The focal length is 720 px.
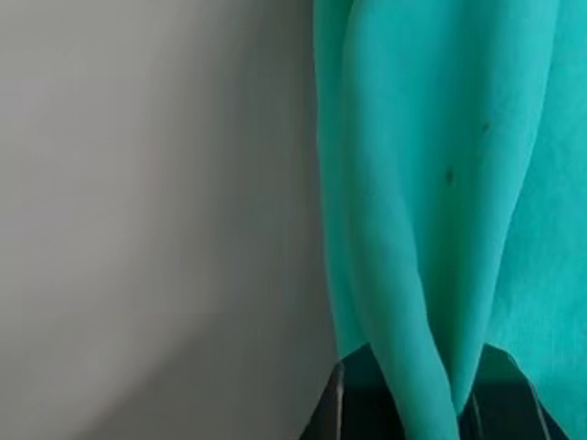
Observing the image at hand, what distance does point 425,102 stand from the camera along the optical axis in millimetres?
80

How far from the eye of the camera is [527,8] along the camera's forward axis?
0.082 m

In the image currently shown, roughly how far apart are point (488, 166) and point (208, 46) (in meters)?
0.046

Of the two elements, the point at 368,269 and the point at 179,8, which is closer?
the point at 368,269

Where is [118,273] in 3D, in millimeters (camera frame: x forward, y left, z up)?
(96, 22, -7)

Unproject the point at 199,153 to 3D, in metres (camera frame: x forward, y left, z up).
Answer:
(0.101, 0.012, 0.009)

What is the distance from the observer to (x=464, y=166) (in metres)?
0.077

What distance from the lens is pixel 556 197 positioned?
0.094 m

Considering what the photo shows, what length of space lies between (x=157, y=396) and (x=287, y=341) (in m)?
0.018

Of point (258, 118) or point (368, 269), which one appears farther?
point (258, 118)

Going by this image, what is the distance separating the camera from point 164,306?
3.77 inches

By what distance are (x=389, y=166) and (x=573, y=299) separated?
0.036 m

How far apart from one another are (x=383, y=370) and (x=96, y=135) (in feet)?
0.172

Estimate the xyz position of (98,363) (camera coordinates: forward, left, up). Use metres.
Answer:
(0.093, 0.024, -0.018)

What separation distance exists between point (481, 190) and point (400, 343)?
20 millimetres

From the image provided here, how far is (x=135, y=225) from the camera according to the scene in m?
0.097

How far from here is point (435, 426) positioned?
2.51 inches

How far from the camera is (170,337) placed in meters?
0.095

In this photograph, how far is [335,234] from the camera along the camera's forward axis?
9.5cm
